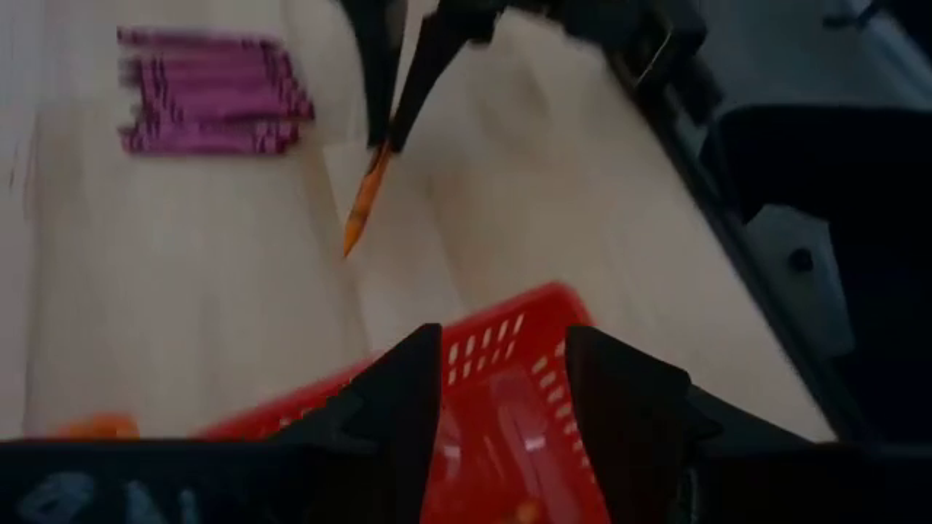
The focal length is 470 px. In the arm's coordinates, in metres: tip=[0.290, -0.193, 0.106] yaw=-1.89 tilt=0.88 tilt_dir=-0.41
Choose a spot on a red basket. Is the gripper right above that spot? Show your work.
Red basket: at (510, 465)
Where the gripper would land: (464, 436)
Error right in the image ≈ 0.021 m
Error up in the image ≈ -0.011 m
Image right, in the arm's axes = (cos(yaw), sin(yaw)) = (cos(-1.89), sin(-1.89)) = (-0.314, -0.949)
Image up, in the arm's axes = (-sin(yaw), cos(yaw)) = (0.949, -0.314)
Move = error right * image right + error up * image up = 0.021 * (-0.314, -0.949) + (-0.011) * (0.949, -0.314) = (-0.017, -0.016) m
Target = tip + move = (0.290, -0.193) + (-0.017, -0.016) = (0.273, -0.209) m
Length of the move = sqrt((-0.017)^2 + (-0.016)^2) = 0.023 m
Lined up (within 0.02 m)? 0.023 >= 0.02, so no
